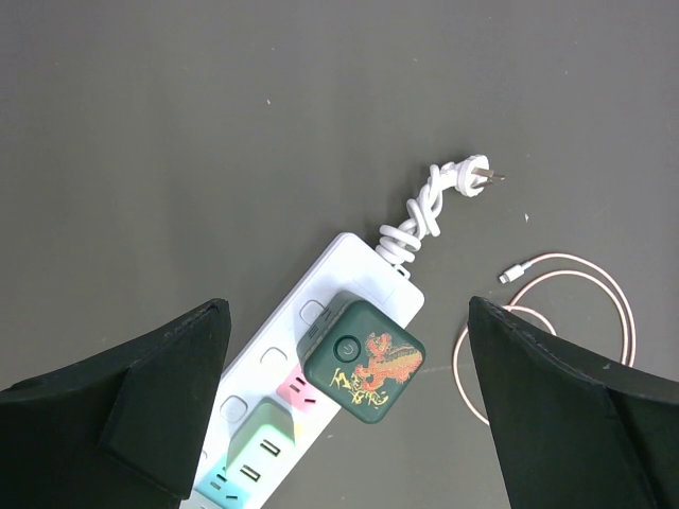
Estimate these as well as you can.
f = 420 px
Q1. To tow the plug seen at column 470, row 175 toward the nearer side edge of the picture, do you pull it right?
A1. Yes.

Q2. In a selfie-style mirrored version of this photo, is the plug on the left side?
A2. Yes.

